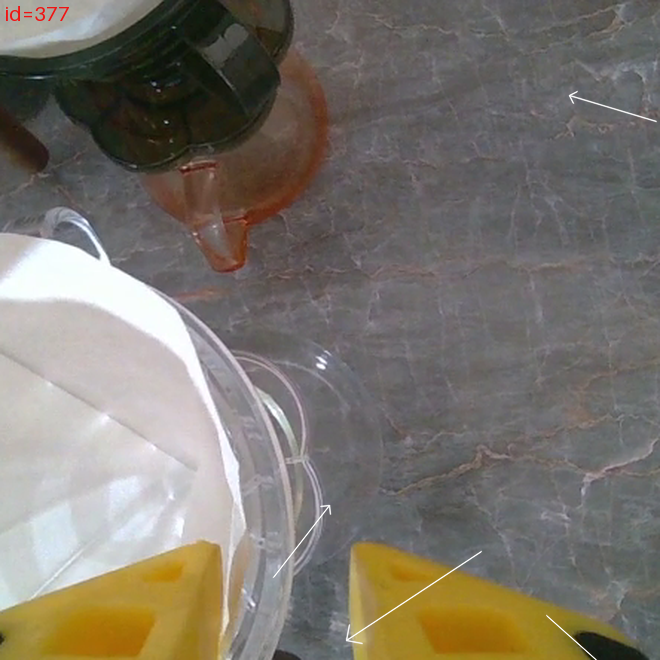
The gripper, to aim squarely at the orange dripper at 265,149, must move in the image up.
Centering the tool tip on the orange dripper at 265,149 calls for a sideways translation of 1.1 centimeters left.
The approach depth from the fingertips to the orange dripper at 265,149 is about 24.8 centimeters.
